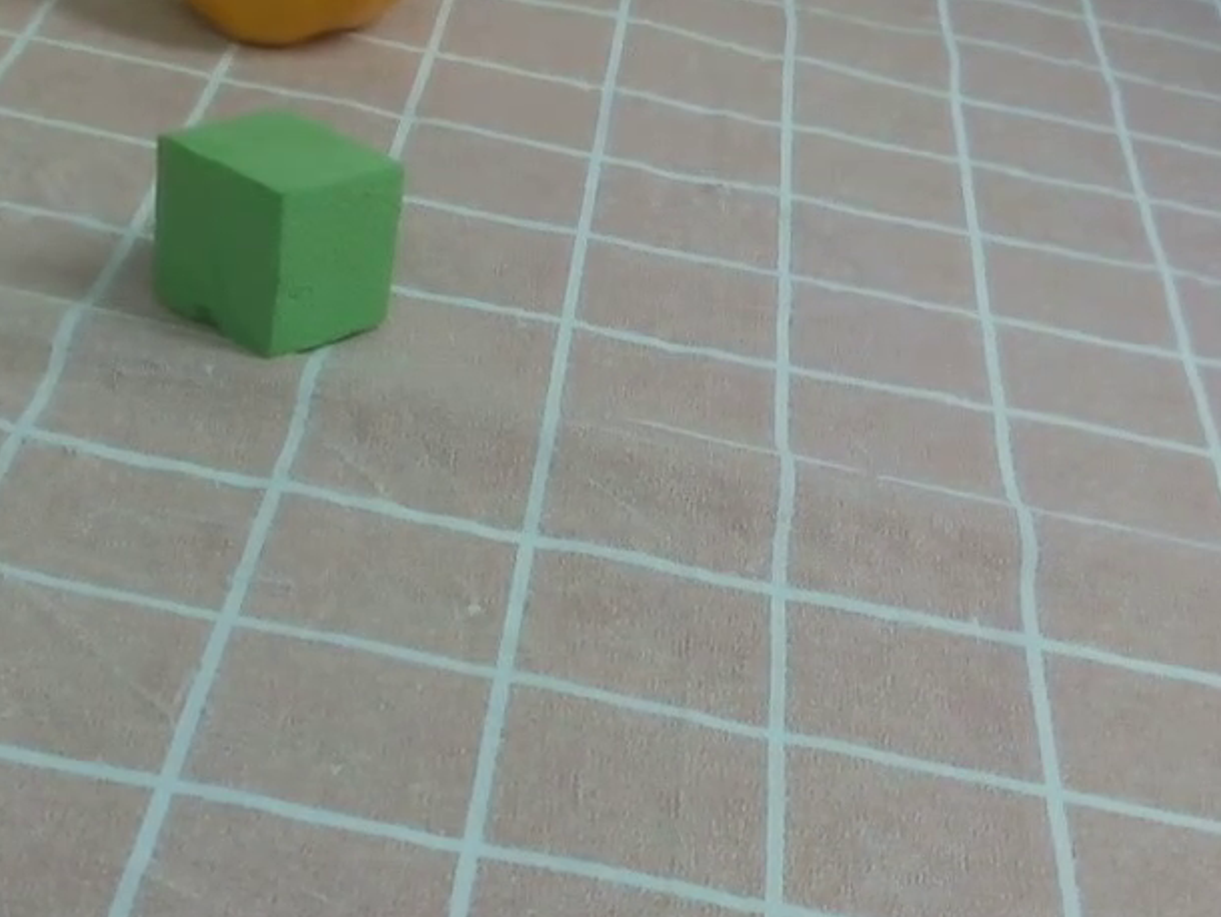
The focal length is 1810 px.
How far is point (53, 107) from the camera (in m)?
0.410
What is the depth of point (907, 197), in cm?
44.6
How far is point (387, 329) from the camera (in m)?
0.368
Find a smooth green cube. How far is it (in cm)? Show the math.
Position in the image: (275, 231)
Opposite edges: (152, 229), (398, 240)
Size in the image = √((398 - 152)² + (240 - 229)²) = 246 px
True size ≈ 4.8 cm
Depth = focal length · true size / size in the image = 1810 · 4.8 / 246 = 35.3 cm
